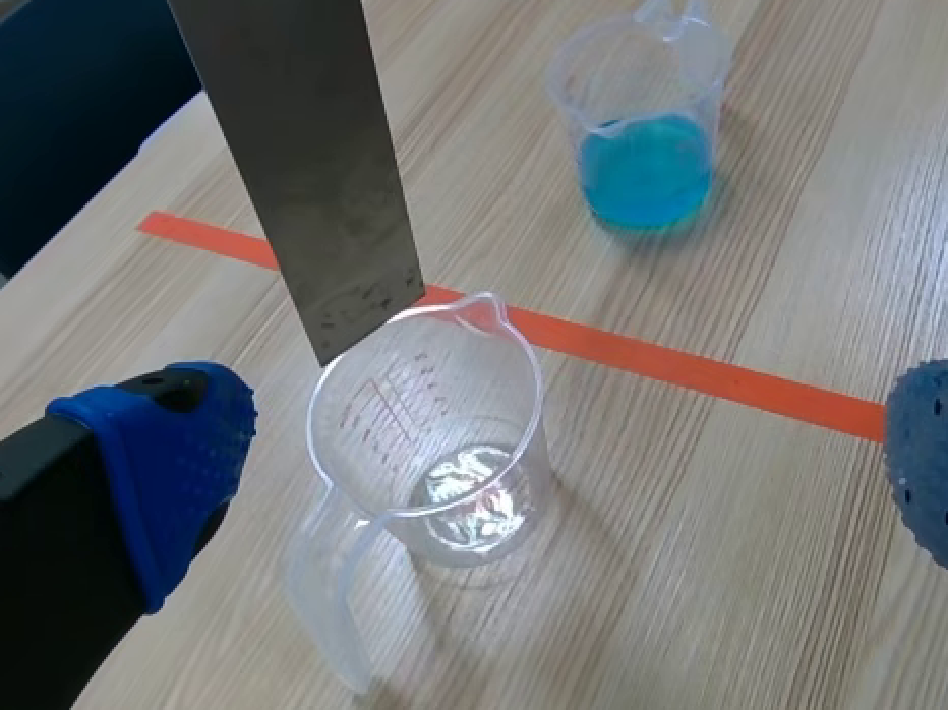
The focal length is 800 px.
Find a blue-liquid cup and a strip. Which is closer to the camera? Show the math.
Blue-liquid cup: pixel (637, 78), depth ≈ 46.4 cm
Strip: pixel (733, 383), depth ≈ 38.3 cm
Depths: 38.3 < 46.4
Closer to the camera: strip
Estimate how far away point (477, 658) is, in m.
0.332
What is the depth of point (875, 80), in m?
0.490
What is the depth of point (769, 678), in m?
0.303
